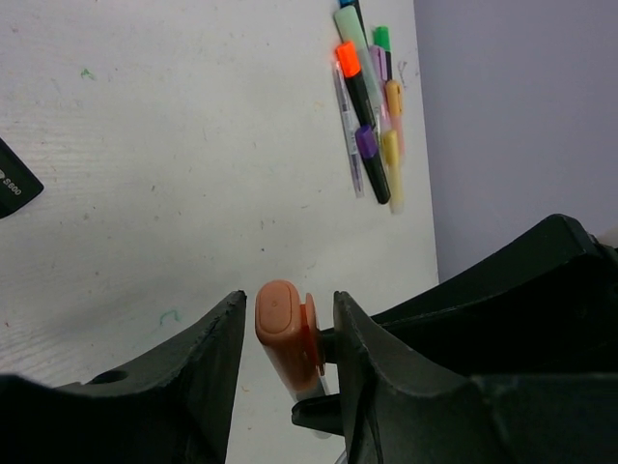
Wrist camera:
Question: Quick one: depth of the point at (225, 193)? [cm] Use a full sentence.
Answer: The estimated depth of the point at (225, 193) from the camera is 28.1 cm.

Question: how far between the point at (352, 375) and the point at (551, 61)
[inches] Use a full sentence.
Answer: The straight-line distance between the point at (352, 375) and the point at (551, 61) is 27.1 in.

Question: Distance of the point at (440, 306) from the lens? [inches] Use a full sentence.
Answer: In this image, the depth of the point at (440, 306) is roughly 5.9 in.

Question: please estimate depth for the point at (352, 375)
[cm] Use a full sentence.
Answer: The depth of the point at (352, 375) is 8.9 cm.

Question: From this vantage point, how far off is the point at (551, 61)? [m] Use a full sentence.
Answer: Relative to the camera, the point at (551, 61) sits at a depth of 0.586 m.

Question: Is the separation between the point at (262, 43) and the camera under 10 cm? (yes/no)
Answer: No.

